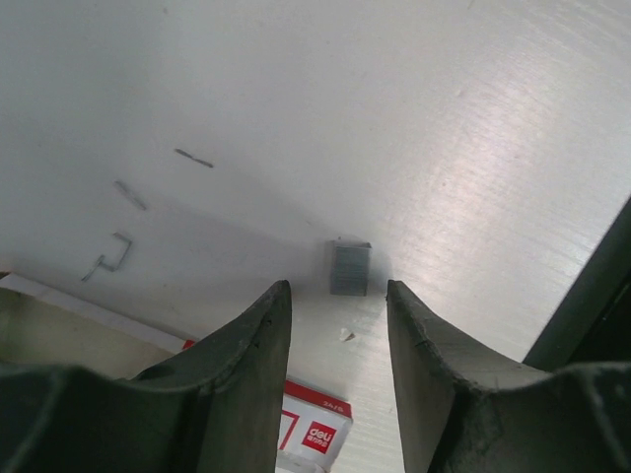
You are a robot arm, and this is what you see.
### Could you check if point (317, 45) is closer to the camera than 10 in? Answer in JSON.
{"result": true}

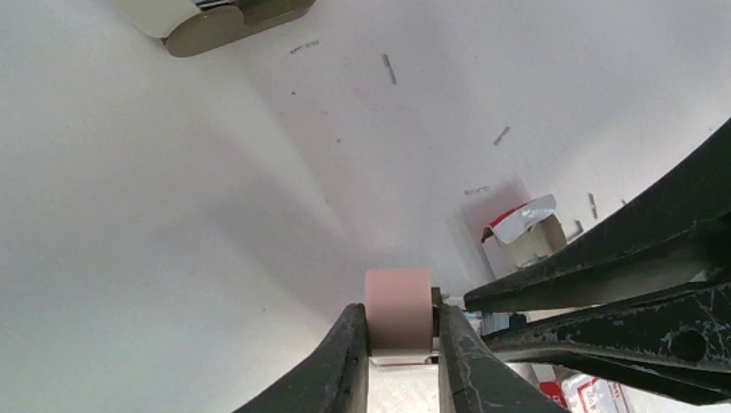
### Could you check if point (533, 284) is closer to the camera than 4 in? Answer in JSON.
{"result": false}

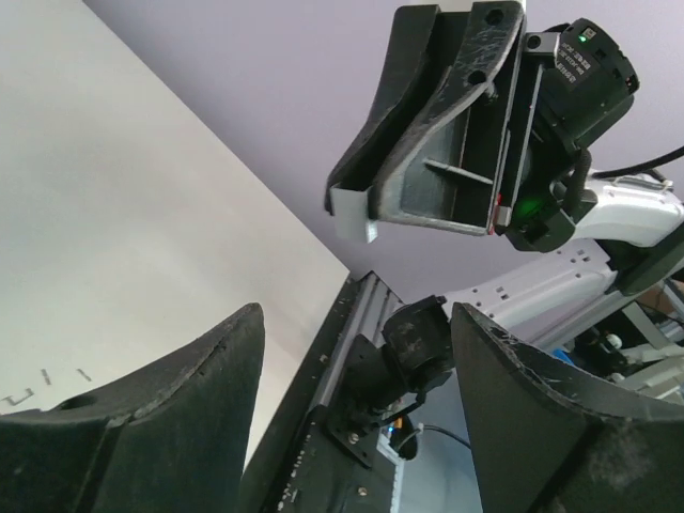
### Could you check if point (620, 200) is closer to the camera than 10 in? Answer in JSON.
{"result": false}

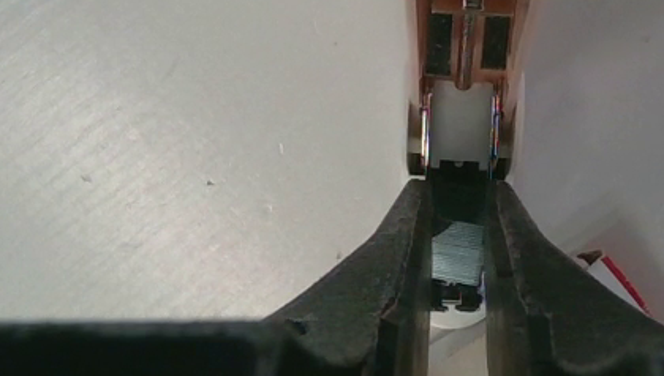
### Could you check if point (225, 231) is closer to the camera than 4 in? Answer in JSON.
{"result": false}

